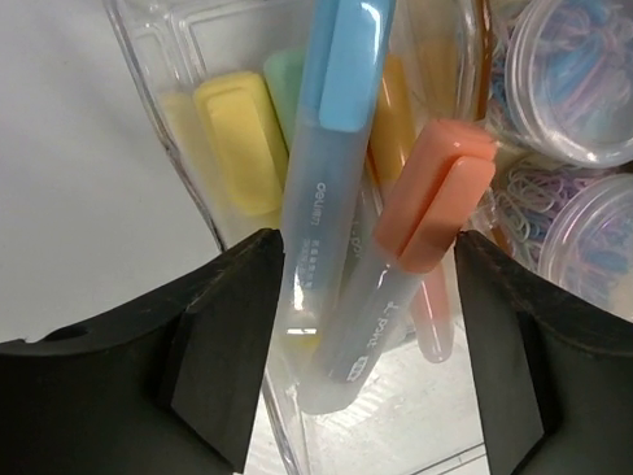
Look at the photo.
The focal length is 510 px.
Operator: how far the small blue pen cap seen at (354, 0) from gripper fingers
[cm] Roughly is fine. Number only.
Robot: 7
